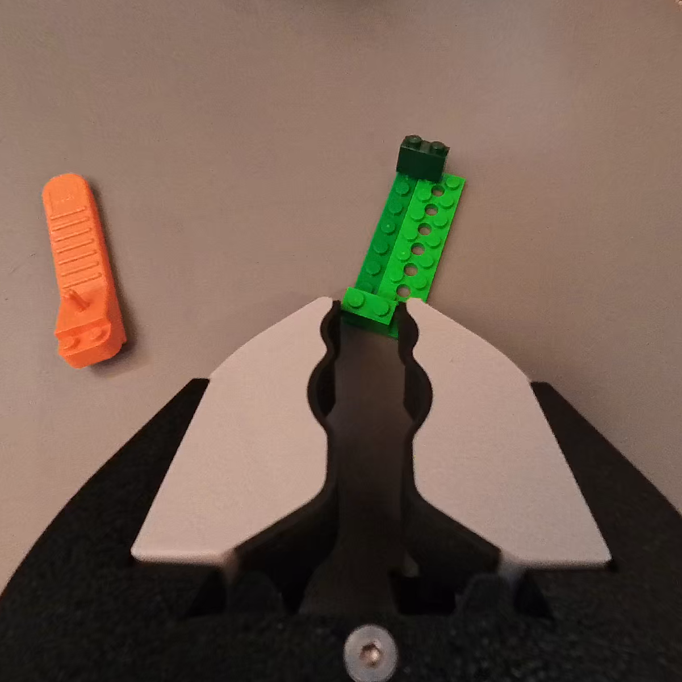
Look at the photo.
Prompt: Is the surface at (214, 488) less than 50 millimeters from the camera?
Response: No

Prompt: Give the depth of the surface at (379, 412) relative to the camera. Give it in mm.
Response: 143 millimeters or so.

Prompt: How far is the surface at (486, 148) away from the surface at (379, 412)? Give it in mm.
Response: Best guess: 107 millimeters.

Prompt: How far is the surface at (301, 128) from me, looking through this camera? Give it in mm.
Response: It's roughly 176 millimeters from the lens.

Prompt: Tell me the distance between the camera and the surface at (340, 434). Give it in mm.
Response: I'd estimate 141 millimeters.

Prompt: I want to know how far the surface at (70, 271) is from the camera. Give it in mm.
Response: It's roughly 156 millimeters from the lens.

Prompt: Between the surface at (70, 271) and the surface at (340, 434), what's the distance? Give it in mm.
Response: My estimate is 104 millimeters.

Prompt: What's the range from the camera to the surface at (218, 543)? Give it in mm.
Response: It's about 65 millimeters away.

